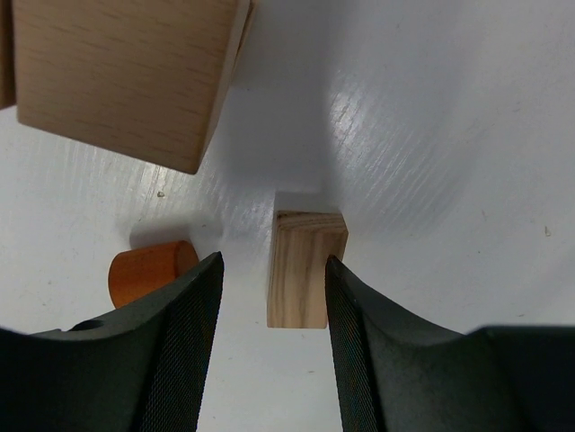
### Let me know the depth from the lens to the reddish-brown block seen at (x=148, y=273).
5.6 in

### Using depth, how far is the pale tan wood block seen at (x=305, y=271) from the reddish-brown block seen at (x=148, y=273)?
2.6 in

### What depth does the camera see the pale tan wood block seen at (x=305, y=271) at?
6.1 in

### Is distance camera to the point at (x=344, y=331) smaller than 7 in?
yes

